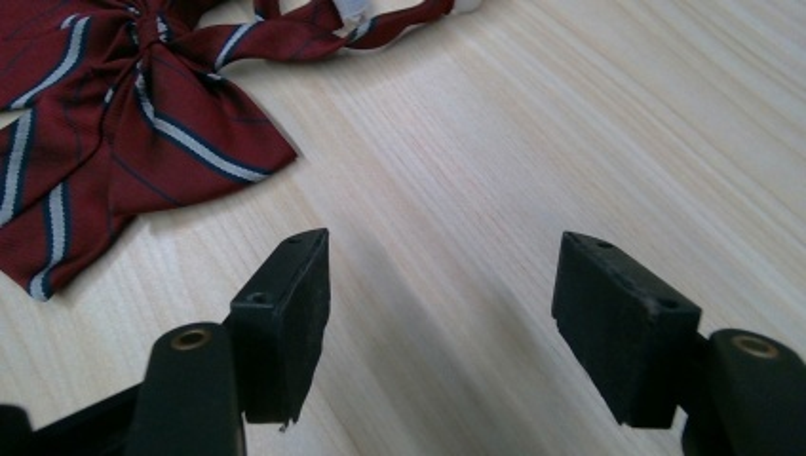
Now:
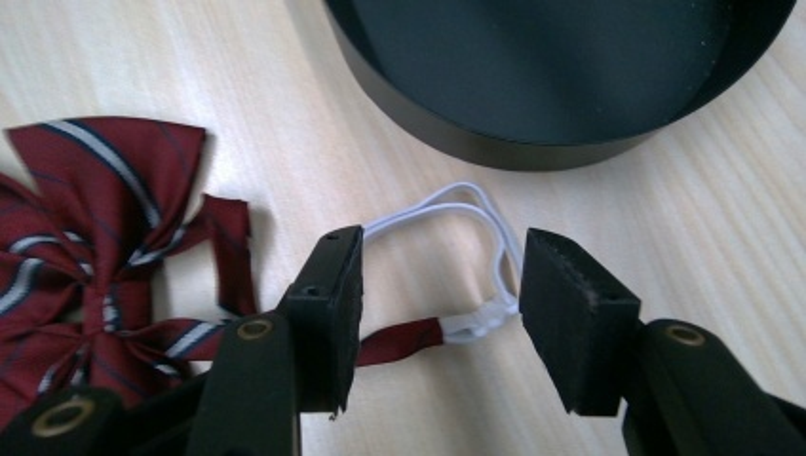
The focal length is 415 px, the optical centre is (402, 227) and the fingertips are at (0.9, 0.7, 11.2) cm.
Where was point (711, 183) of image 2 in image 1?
out of view
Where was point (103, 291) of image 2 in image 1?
[154, 14]
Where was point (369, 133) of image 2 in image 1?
out of view
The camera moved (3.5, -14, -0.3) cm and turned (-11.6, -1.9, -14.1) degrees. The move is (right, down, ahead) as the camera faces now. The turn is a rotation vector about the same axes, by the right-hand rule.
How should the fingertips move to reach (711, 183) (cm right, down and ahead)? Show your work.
Match in image 1: out of view, so can't triangulate
Estimated depth ≈ 14.8 cm
Right of the camera ≈ 11.2 cm
Down from the camera ≈ -1.6 cm
Offset = (right, down, depth) − fingertips = (11.2, -1.6, 14.8) − (0.9, 0.7, 11.2) = (10.3, -2.3, 3.6) cm
Would the fingertips close on that exact spot? no
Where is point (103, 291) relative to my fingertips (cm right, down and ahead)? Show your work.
Match in image 1: (154, 14)
Lens distortion: small
Corrected for the turn = (154, 14) rotated by (11.6, 1.9, 14.1) degrees = (213, -164)
Disparity in y = -164 − 291 = -455 px
Pixels from centre = -164 − 227 = -391 px
Depth = (focal length × move down − pixels from centre × move ahead) ÷ disparity = (415 × (-14) − (-391) × (-0.3)) ÷ (-455) = (-5810 − 117.3) ÷ (-455) = -5927.3 ÷ (-455) = 13.0 cm
Right of the camera = (x − centre x) × depth ÷ focal length = (103 − 402) × 13.0 ÷ 415 = -9.4 cm
Down from the camera = (y − centre y) × depth ÷ focal length = (291 − 227) × 13.0 ÷ 415 = 2.0 cm
Offset = (right, down, depth) − fingertips = (-9.4, 2.0, 13.0) − (0.9, 0.7, 11.2) = (-10.3, 1.3, 1.8) cm
Would the fingertips close on that exact spot? no
